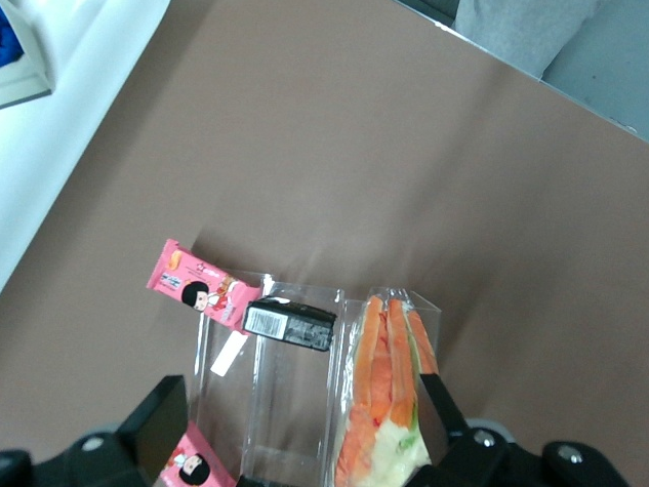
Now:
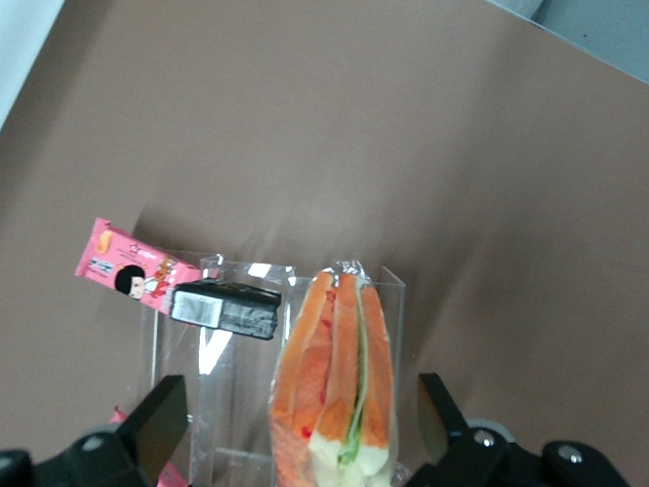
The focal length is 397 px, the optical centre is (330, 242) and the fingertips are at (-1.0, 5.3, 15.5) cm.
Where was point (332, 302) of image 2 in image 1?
[385, 323]
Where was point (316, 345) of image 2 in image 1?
[378, 356]
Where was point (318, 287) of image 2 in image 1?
[373, 310]
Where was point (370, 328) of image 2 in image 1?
[418, 345]
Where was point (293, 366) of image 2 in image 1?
[365, 371]
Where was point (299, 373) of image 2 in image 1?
[372, 377]
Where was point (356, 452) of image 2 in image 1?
[414, 439]
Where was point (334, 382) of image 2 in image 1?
[397, 385]
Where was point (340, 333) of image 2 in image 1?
[396, 348]
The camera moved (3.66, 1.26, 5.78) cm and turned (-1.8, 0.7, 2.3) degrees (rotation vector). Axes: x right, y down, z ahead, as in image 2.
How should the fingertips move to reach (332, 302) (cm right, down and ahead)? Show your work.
Same point in image 1: (385, 323)
Lens distortion: small
With the camera's turn undone = (385, 323) rotated by (1.8, -0.7, -2.3) degrees = (383, 308)
Parallax in x = 383 - 332 = 51 px
Pixels from centre = 383 - 330 = 53 px
Depth = (focal length * move right - pixels from centre * move ahead) / parallax = (397 * 3.66 - 53 * 5.78) / 51 = (1453.02 - 306.34) / 51 = 1146.68 / 51 = 22.5 cm
Right of the camera = (x - centre x) * depth / focal length = (332 - 330) * 22.5 / 397 = 0.1 cm
Down from the camera = (y - centre y) * depth / focal length = (302 - 242) * 22.5 / 397 = 3.4 cm
From the fingertips = (right, down, depth) - fingertips = (0.1, 3.4, 22.5) - (-1.0, 5.3, 15.5) = (1.1, -1.9, 7.0) cm
Between the fingers? no
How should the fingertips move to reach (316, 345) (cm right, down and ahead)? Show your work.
Same point in image 1: (378, 356)
Lens distortion: small
With the camera's turn undone = (378, 356) rotated by (1.8, -0.7, -2.3) degrees = (377, 341)
Parallax in x = 377 - 316 = 61 px
Pixels from centre = 377 - 330 = 47 px
Depth = (focal length * move right - pixels from centre * move ahead) / parallax = (397 * 3.66 - 47 * 5.78) / 61 = (1453.02 - 271.66) / 61 = 1181.36 / 61 = 19.4 cm
Right of the camera = (x - centre x) * depth / focal length = (316 - 330) * 19.4 / 397 = -0.7 cm
Down from the camera = (y - centre y) * depth / focal length = (345 - 242) * 19.4 / 397 = 5.0 cm
From the fingertips = (right, down, depth) - fingertips = (-0.7, 5.0, 19.4) - (-1.0, 5.3, 15.5) = (0.3, -0.3, 3.9) cm
Between the fingers? no
